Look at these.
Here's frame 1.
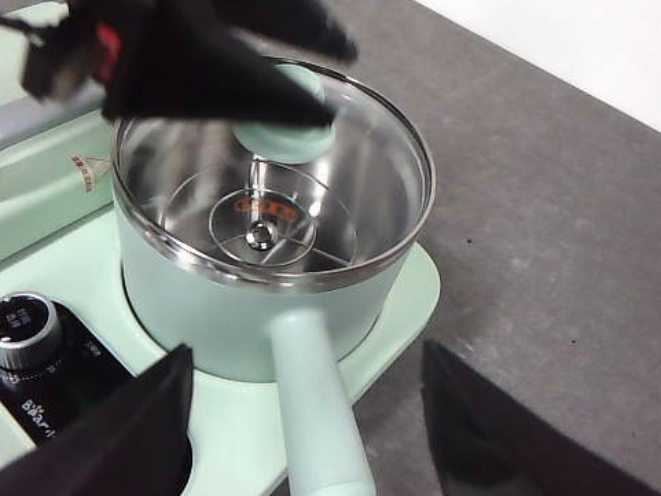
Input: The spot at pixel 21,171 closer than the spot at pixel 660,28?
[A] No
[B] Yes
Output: [B]
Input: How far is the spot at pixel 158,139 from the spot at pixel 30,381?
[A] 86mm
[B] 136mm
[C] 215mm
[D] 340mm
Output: [B]
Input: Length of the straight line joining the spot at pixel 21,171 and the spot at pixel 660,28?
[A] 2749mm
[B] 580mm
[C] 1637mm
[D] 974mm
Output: [B]
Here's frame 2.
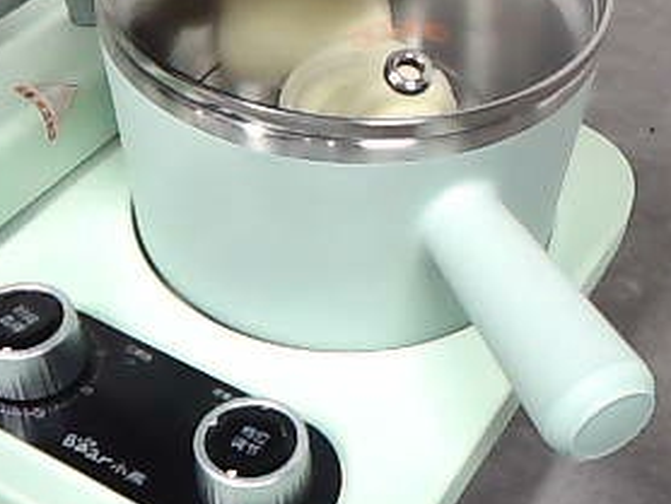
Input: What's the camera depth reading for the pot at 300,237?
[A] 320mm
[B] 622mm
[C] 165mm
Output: [A]
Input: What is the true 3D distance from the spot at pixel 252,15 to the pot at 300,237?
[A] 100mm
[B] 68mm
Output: [A]
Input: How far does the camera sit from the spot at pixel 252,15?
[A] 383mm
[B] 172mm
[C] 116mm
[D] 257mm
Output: [A]
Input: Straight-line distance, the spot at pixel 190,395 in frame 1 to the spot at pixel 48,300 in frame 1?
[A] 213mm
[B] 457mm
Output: [A]
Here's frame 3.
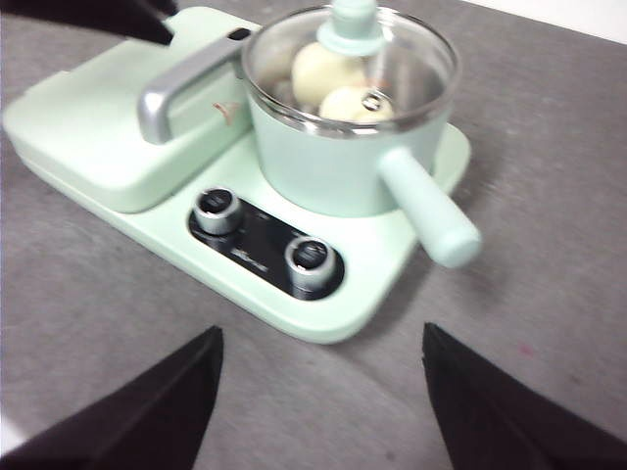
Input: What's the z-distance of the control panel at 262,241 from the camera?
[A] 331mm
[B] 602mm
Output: [A]
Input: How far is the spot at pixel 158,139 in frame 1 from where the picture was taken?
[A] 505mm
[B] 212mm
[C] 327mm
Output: [C]
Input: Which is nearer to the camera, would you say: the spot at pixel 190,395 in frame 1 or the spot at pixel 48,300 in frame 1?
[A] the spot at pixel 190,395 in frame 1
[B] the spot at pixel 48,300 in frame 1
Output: [A]
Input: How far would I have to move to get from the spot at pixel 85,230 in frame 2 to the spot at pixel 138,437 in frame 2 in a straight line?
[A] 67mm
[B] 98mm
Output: [B]
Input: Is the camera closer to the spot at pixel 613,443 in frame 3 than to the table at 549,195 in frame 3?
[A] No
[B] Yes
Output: [B]
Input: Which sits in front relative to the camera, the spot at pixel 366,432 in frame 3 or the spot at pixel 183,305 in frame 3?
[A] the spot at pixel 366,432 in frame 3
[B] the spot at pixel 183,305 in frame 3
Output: [A]
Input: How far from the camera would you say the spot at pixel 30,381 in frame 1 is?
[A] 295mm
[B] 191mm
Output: [A]
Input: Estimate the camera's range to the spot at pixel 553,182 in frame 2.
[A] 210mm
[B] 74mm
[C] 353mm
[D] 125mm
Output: [C]
